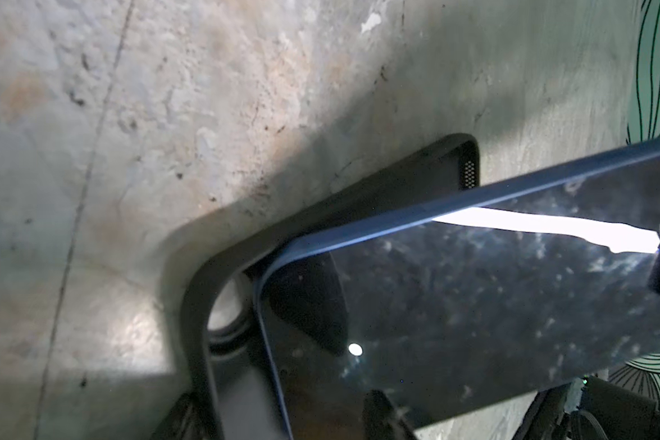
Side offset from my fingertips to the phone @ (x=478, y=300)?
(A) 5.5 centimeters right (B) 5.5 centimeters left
A
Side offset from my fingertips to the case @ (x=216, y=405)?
1.5 centimeters left
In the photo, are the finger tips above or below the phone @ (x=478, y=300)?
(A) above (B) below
B
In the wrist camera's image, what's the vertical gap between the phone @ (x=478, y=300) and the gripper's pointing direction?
1.6 centimeters up
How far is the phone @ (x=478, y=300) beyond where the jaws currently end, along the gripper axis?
1.8 centimeters
